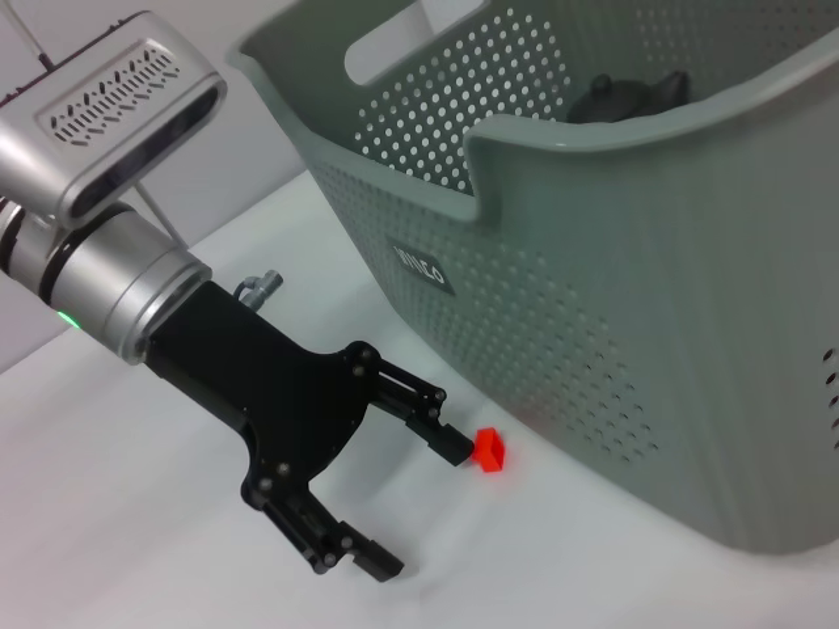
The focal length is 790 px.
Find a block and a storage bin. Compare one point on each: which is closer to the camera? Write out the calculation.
Block: at (488, 452), depth ≈ 38.4 cm
Storage bin: at (682, 341), depth ≈ 22.3 cm
Depths: 22.3 < 38.4
Closer to the camera: storage bin
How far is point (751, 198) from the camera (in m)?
0.19
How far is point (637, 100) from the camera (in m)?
0.50
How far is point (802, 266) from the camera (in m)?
0.20
